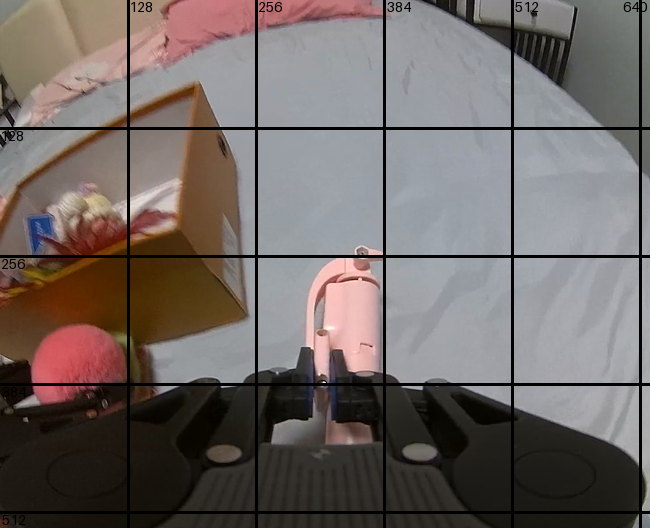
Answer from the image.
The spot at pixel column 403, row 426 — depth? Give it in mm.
65 mm
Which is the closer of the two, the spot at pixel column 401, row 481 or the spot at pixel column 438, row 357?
The spot at pixel column 401, row 481
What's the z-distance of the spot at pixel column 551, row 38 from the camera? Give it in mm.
810 mm
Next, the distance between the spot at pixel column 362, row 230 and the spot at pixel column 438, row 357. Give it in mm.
135 mm
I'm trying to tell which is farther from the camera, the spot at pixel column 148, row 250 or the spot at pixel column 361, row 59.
The spot at pixel column 361, row 59
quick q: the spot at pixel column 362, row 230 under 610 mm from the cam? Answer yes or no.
Yes
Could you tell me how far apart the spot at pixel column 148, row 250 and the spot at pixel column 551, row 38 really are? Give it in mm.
1421 mm
